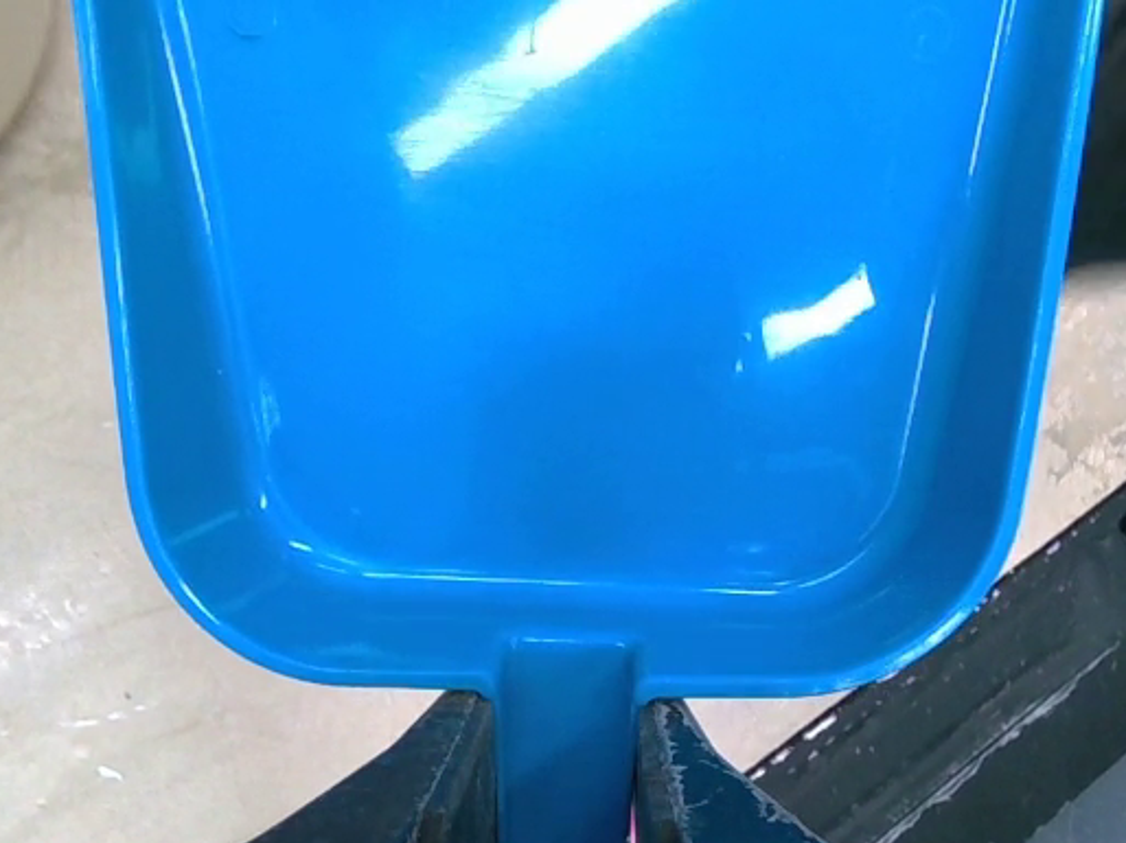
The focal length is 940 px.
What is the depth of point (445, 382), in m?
0.137
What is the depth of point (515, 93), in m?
0.126
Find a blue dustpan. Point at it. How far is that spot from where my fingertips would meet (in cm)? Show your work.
Where the fingertips would meet: at (568, 688), depth: about 14.8 cm
Blue dustpan: at (588, 268), depth: about 13.3 cm
Forward = object depth - fingertip depth = 13.3 - 14.8 = -1.5 cm
Right of the fingertips: about 0.4 cm
Down from the fingertips: about -6.2 cm
Total distance = sqrt(forward^2 + right^2 + down^2) = sqrt((-1.5)^2 + 0.4^2 + (-6.2)^2) = 6.4 cm
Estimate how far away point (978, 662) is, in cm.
45.4
